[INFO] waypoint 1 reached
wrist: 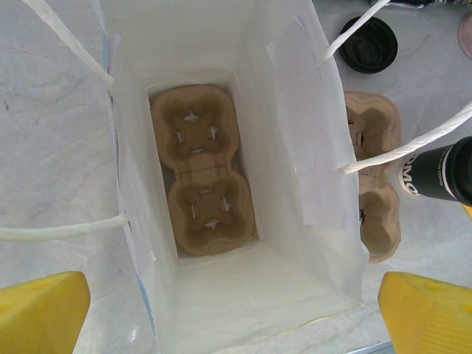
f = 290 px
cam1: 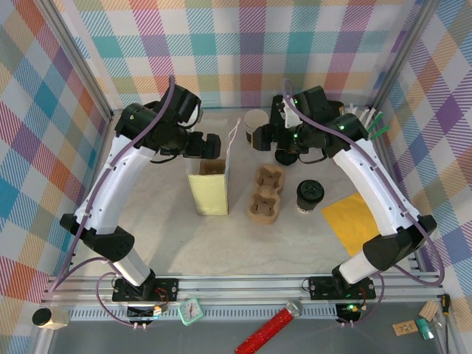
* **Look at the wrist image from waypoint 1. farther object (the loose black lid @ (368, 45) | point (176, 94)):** loose black lid @ (368, 45)
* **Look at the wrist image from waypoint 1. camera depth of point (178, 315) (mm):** 195
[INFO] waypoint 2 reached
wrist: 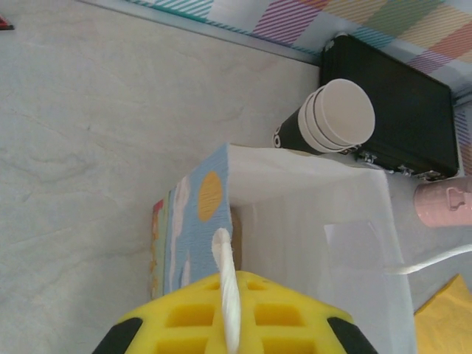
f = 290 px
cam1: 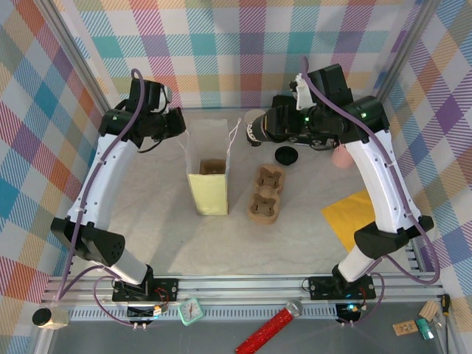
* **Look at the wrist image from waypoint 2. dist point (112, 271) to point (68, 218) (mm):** 85
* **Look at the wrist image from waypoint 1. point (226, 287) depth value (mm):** 238
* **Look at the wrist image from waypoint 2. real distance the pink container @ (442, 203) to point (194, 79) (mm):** 500
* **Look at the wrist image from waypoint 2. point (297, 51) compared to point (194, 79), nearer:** point (194, 79)
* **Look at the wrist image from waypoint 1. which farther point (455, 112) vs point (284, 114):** point (455, 112)
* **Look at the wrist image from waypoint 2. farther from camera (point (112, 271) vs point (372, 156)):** point (372, 156)
